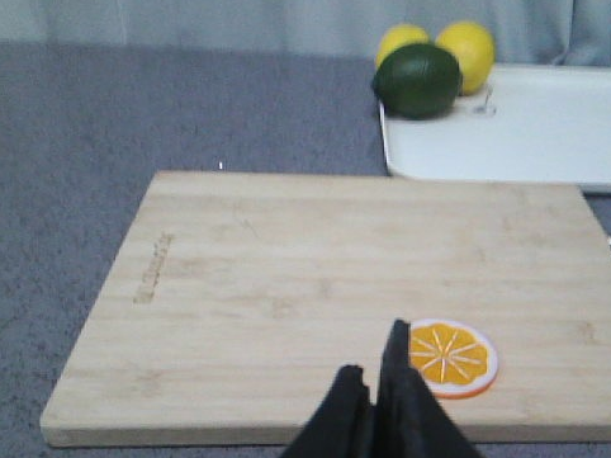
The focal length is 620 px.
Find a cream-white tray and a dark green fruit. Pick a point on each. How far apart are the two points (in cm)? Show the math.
Cream-white tray: pixel (602, 130), depth ≈ 63.2 cm
Dark green fruit: pixel (416, 81), depth ≈ 58.8 cm
Difference across the image ≈ 19.4 cm
Depth difference = 63.2 − 58.8 = 4.4 cm
Distance = √(difference across the image² + depth difference²) = √(19.4² + 4.4²) = 19.9 cm
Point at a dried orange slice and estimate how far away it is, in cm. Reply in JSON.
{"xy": [453, 355], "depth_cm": 33.2}
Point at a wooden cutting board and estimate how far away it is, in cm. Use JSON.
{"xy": [250, 284], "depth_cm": 37.6}
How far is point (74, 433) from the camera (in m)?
0.289
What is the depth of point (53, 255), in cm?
41.5
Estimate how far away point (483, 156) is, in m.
0.570
